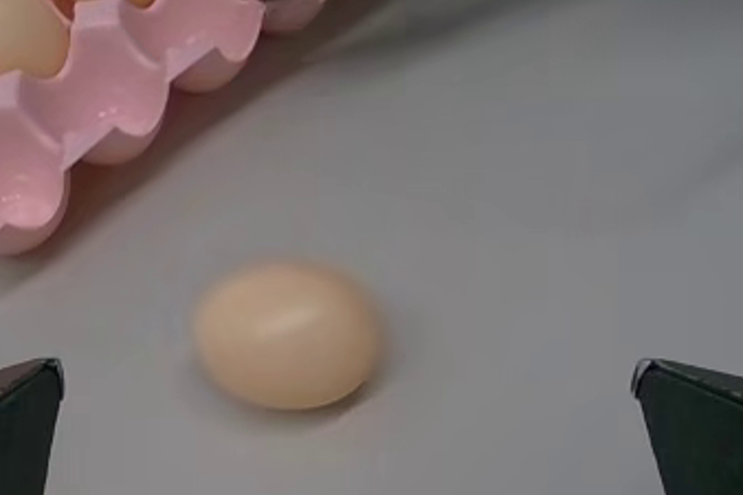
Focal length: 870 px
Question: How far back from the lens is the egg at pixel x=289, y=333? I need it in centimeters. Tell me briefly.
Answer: 21.5 cm or so.

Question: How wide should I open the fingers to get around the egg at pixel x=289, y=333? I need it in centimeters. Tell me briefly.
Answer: 4.9 cm, roughly.

